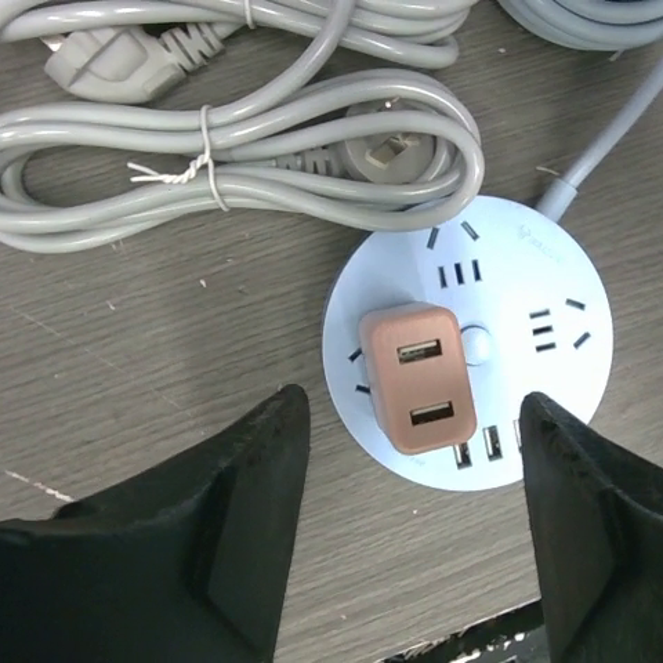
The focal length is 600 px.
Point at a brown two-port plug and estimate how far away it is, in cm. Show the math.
Location: (419, 376)
Edges: (404, 306), (432, 449)
Span in the image = √((432 − 404)² + (449 − 306)²) = 146 px
Real span ≈ 4.1 cm
Depth = focal length × real span / span in the image = 600 × 4.1 / 146 = 16.8 cm
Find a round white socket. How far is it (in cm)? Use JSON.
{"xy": [542, 325], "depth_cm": 21.9}
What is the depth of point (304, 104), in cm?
19.2
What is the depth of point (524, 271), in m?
0.216
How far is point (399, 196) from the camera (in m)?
0.200
